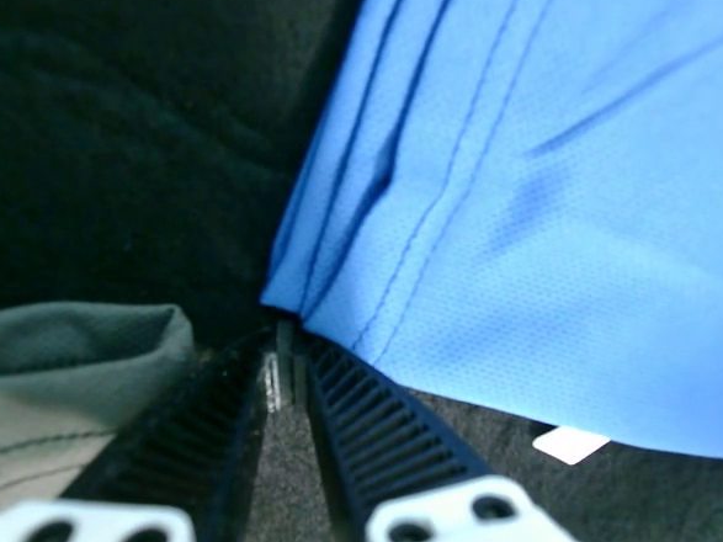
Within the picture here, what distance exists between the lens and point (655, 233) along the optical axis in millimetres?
148

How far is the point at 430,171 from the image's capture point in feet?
0.42

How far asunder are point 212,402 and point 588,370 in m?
0.10

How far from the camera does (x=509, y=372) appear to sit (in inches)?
5.76

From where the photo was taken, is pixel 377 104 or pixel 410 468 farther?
pixel 377 104

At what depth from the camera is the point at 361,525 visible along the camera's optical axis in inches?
3.06

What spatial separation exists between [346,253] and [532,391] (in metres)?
0.06

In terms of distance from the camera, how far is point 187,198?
134 mm

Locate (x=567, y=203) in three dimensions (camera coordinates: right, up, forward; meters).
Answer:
(0.051, 0.017, 0.140)

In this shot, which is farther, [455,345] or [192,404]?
[455,345]

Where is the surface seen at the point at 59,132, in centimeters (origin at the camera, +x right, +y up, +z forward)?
(-6.7, 3.1, 12.3)

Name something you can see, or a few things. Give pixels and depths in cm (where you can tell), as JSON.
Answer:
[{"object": "small white tag", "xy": [573, 442], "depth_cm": 17.5}, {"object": "grey-green garment", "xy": [59, 366]}]

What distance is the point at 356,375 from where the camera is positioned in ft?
0.36

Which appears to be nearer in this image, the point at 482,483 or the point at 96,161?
the point at 482,483

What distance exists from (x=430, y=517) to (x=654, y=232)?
0.354ft

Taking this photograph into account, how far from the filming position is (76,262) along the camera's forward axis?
0.13 m

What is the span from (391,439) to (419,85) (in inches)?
3.05

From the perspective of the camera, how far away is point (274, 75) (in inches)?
5.06
